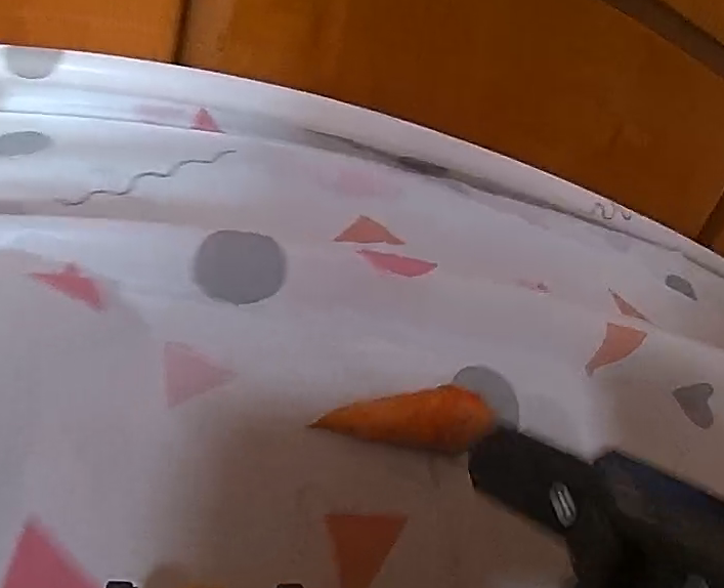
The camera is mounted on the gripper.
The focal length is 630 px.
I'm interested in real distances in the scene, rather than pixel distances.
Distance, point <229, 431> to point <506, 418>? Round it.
10cm
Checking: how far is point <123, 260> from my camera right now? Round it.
20cm
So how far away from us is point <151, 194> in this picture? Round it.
24cm
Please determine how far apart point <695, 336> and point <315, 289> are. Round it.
25cm
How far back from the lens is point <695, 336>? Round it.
34cm
